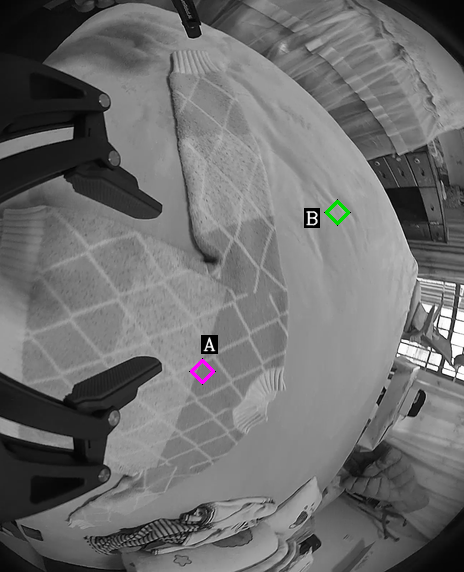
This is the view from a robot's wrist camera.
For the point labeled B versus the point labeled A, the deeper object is the point labeled B.
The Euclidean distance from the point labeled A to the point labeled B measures 0.44 m.
